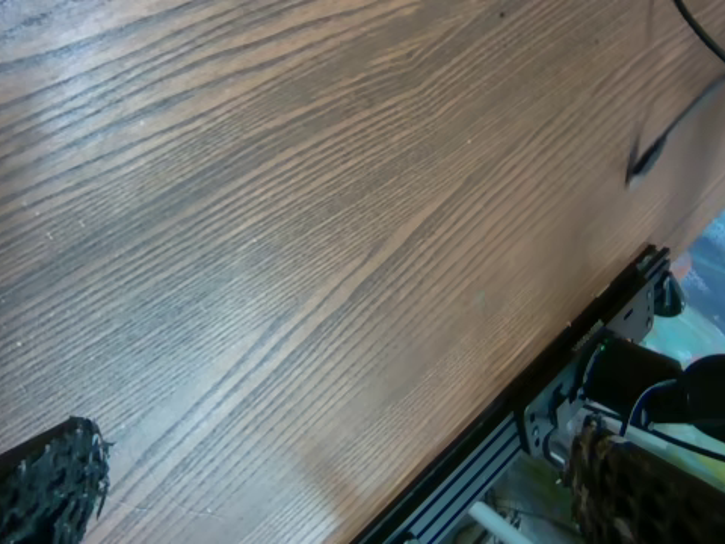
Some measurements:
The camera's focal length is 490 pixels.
(1) Depth check: which is nearer the camera, the spot at x=111, y=138 or the spot at x=246, y=325?
Solution: the spot at x=111, y=138
(2) Please estimate how far the spot at x=366, y=61 lies from the spot at x=111, y=138. [mm]
Solution: 134 millimetres
(3) I need to know if the spot at x=77, y=251 is closer than 250 millimetres to the camera.
Solution: yes
(4) In this picture, how far from the camera is the spot at x=485, y=71 (mm)?
Solution: 310 millimetres
